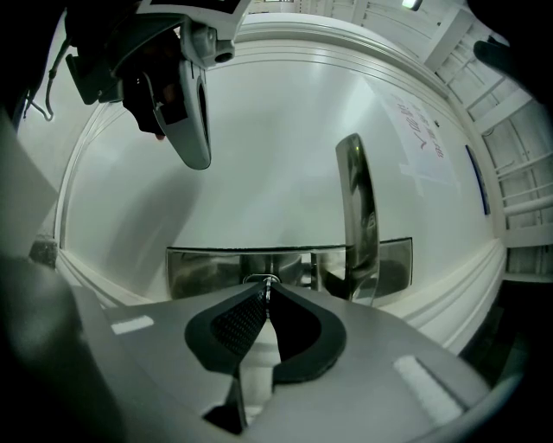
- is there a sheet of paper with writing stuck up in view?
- yes, there's a pale sheet with reddish writing on the right side.
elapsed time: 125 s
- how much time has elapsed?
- 125 seconds
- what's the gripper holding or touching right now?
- its jaws look to be right at the shiny metal plate, with nothing clearly gripped between them.
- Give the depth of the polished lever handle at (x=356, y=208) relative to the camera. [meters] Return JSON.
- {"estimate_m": 0.078}
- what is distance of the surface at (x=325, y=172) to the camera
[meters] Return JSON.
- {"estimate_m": 0.151}
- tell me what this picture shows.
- a wide fisheye view from a gripper facing a white door with a shiny metal lever and plate, with another gripper-like device at the upper left and a paper sign on the right.
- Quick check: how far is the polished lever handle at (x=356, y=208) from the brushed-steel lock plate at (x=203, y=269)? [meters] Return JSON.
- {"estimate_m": 0.157}
